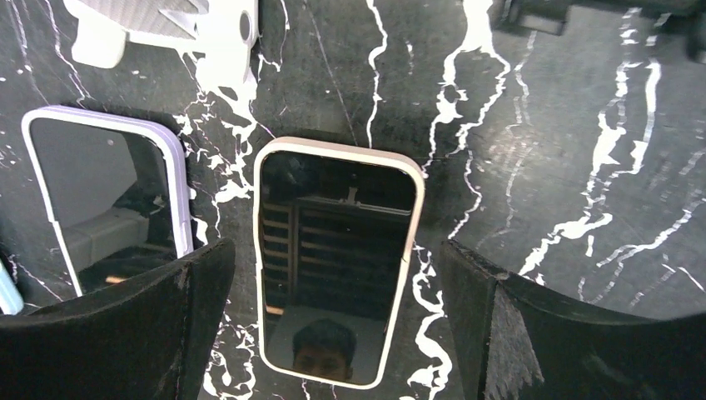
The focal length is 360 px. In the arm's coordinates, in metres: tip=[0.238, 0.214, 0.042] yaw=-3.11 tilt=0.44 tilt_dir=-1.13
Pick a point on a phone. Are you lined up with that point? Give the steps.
Phone: at (339, 193)
Spot straight below the gripper: (344, 220)
Offset right in the picture: about -0.003 m
Offset up in the picture: about 0.014 m
Picture right, in the arm's axes = (cos(yaw), sin(yaw)) = (cos(-3.11), sin(-3.11)) = (-1.000, -0.032)
Picture up, in the arm's axes = (-sin(yaw), cos(yaw)) = (0.032, -1.000)
Move = offset right * picture right + offset up * picture up = -0.003 * (-1.000, -0.032) + 0.014 * (0.032, -1.000) = (0.003, -0.014) m
Target = tip + move = (0.238, 0.214) + (0.003, -0.014) = (0.241, 0.200) m
Distance to move = sqrt(0.003^2 + (-0.014)^2) = 0.014 m
Lined up (within 0.02 m)? 0.014 < 0.02, so yes
